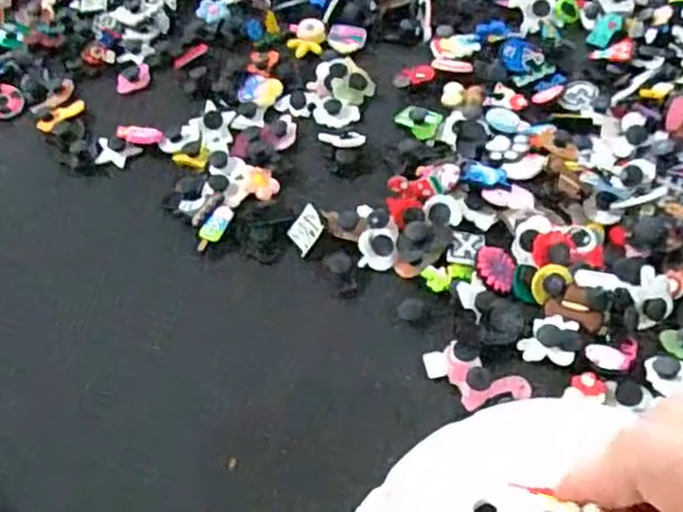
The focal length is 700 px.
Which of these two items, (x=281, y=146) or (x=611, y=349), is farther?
(x=281, y=146)

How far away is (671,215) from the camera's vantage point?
0.347 m

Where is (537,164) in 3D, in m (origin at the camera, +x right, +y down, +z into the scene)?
(0.108, -0.051, 0.386)

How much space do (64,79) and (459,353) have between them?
32.5 cm

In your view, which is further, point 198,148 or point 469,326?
point 198,148

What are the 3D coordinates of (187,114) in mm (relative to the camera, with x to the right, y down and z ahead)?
(-97, -89, 438)

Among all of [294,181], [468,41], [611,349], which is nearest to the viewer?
[611,349]

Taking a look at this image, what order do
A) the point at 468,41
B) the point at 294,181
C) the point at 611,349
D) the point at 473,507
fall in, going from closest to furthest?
the point at 473,507 → the point at 611,349 → the point at 294,181 → the point at 468,41

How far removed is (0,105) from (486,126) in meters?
0.313

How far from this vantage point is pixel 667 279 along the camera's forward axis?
1.110ft

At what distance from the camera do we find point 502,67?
1.443 ft

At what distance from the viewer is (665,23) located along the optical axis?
445 millimetres

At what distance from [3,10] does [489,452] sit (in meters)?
0.477

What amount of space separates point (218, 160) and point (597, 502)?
29.9 centimetres

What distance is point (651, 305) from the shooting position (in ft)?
1.084

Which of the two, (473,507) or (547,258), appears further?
(547,258)

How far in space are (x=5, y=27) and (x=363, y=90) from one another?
0.890ft

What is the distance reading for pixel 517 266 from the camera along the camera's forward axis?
0.356 m

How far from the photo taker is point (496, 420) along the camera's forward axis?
0.253 meters

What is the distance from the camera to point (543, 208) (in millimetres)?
371

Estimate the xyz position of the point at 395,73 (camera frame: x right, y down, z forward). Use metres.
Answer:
(0.035, -0.118, 0.450)

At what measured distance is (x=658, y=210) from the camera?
0.348 metres

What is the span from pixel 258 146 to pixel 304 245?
80 millimetres
